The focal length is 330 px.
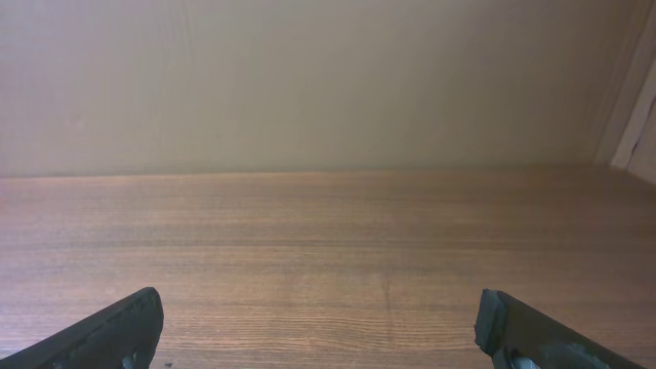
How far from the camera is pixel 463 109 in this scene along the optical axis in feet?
1.957

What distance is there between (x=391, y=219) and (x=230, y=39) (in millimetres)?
393

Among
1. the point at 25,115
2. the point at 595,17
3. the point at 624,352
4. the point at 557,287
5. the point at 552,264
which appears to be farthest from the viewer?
the point at 25,115

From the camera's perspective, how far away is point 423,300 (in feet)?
1.099

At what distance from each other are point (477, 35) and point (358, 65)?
0.655 feet

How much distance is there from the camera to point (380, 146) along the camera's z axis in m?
0.628

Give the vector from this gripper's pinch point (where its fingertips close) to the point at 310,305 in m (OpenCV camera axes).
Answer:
(-0.015, 0.088, 0.238)

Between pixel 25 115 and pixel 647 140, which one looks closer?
pixel 647 140

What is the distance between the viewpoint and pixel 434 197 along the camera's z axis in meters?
0.531

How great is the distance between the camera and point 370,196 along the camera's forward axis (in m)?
0.539

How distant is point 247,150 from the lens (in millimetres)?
634

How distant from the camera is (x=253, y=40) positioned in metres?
0.551

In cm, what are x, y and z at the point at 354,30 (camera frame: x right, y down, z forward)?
(4.8, -25.1, 54.3)

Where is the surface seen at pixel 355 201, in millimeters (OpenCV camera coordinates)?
(48, 28, 523)

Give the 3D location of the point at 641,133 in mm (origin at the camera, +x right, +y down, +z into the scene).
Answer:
(546, -86, 569)

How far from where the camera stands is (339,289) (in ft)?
1.157

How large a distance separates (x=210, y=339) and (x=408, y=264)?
22.3 cm

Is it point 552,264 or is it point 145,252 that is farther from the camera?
point 145,252

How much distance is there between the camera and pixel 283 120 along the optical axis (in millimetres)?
610

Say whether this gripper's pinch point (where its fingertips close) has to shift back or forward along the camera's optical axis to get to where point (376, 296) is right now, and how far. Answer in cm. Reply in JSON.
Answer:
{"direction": "forward", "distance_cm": 24.8}

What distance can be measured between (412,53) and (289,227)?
354 mm

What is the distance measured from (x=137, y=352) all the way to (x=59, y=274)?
0.406m

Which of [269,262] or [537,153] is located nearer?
[269,262]

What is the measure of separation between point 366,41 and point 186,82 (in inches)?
12.57

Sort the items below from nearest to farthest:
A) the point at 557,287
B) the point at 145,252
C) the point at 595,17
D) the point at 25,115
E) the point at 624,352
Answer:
1. the point at 624,352
2. the point at 557,287
3. the point at 145,252
4. the point at 595,17
5. the point at 25,115

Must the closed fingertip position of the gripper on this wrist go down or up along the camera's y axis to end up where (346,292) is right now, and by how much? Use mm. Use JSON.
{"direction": "down", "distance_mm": 80}

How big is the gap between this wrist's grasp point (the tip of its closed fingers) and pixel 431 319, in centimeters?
26.0
